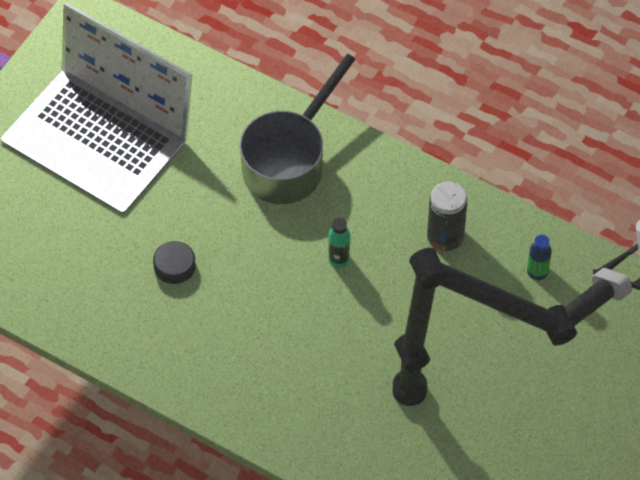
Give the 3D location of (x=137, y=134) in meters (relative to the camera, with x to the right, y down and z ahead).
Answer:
(-0.379, -0.219, 5.162)

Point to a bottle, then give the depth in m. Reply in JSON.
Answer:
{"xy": [539, 258], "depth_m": 4.922}

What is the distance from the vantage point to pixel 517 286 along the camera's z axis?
16.346 ft

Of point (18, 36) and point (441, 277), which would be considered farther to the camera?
point (18, 36)

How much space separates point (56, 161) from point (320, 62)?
136.7 centimetres

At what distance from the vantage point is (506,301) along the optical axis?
178.46 inches

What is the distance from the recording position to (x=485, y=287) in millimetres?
4514

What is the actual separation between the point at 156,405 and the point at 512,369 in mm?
700

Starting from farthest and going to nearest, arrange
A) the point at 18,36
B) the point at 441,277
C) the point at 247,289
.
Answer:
the point at 18,36, the point at 247,289, the point at 441,277

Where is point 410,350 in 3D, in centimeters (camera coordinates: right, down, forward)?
(17.0, 20.8, 468.1)

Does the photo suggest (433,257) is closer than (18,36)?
Yes

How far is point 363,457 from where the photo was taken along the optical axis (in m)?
4.779

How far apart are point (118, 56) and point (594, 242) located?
104.3cm

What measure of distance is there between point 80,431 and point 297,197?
1023 millimetres

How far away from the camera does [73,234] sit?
198.72 inches

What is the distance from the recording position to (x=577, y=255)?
197.68 inches

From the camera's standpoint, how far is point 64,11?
5.115m

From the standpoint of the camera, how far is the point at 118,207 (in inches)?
199.52
